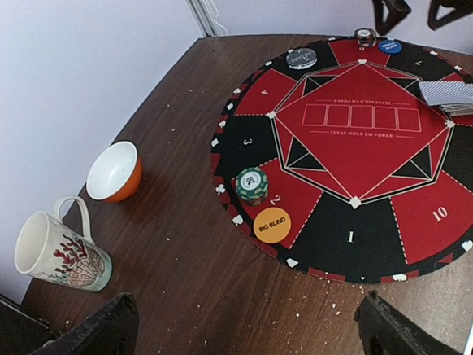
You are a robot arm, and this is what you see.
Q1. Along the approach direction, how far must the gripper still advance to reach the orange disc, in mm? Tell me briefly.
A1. 220 mm more.

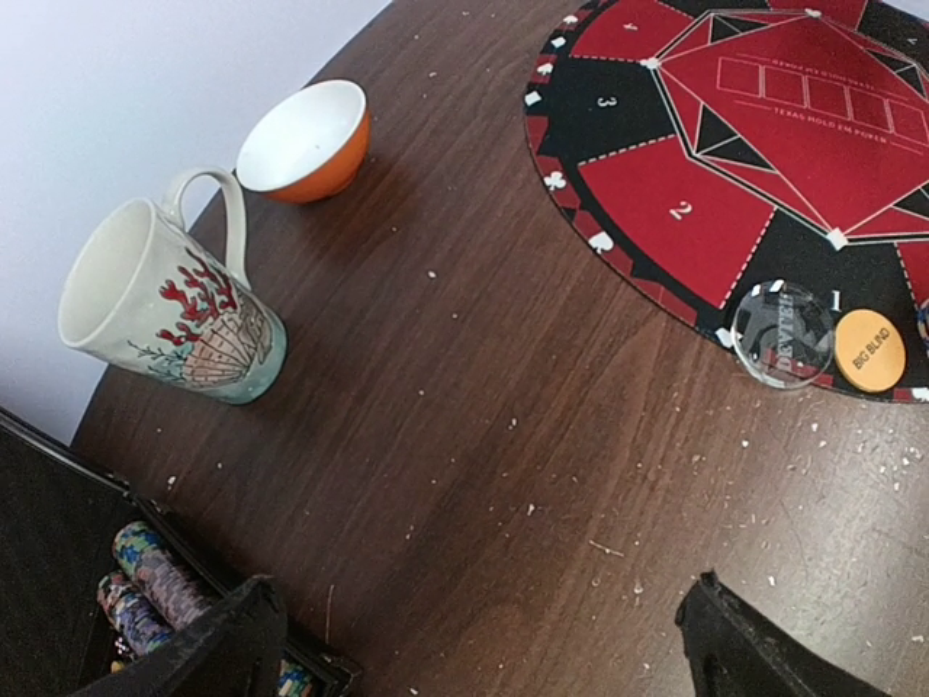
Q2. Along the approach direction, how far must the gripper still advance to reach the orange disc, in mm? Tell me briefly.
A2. 140 mm more.

